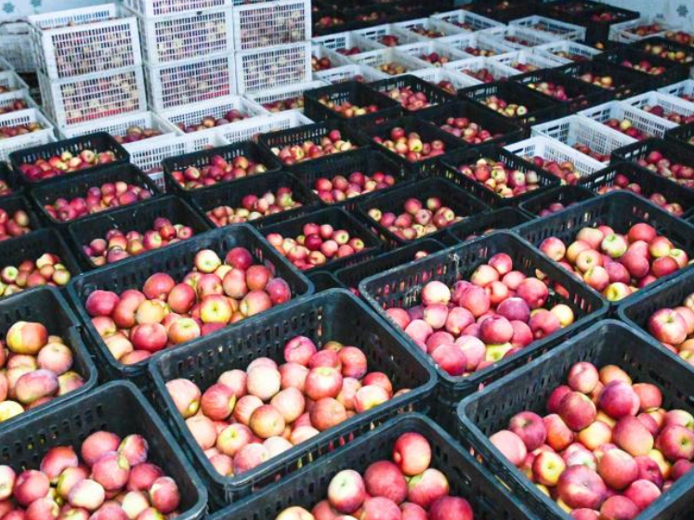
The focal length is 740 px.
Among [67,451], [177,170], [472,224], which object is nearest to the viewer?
[67,451]

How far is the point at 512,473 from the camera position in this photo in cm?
158

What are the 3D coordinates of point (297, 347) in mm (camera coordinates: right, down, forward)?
(-135, 241, 2058)

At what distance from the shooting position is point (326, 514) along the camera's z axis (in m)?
1.66

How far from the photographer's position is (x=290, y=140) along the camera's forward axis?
375 cm

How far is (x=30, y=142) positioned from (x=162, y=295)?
1.93 meters

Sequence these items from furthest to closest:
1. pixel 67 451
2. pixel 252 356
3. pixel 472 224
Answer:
pixel 472 224 > pixel 252 356 > pixel 67 451

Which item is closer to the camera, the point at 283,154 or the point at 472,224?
the point at 472,224

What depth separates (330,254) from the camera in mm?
2854

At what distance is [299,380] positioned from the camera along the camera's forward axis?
6.49 ft

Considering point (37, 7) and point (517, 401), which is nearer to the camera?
point (517, 401)

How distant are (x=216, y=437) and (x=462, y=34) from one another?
13.4ft

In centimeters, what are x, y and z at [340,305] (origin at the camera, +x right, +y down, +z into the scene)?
(-2, 13, 215)

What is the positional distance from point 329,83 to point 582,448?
11.2 feet

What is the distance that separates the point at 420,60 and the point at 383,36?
87cm

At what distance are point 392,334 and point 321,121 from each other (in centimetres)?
215

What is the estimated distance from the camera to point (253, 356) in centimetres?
209

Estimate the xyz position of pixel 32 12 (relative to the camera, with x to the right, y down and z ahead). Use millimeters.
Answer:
(-2450, -1929, 5767)

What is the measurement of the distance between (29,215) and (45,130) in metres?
0.91

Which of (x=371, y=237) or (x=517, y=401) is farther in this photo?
(x=371, y=237)

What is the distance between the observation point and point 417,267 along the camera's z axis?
2.30 metres

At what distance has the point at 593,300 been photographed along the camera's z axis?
2155 millimetres

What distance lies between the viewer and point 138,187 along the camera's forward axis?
3372 millimetres
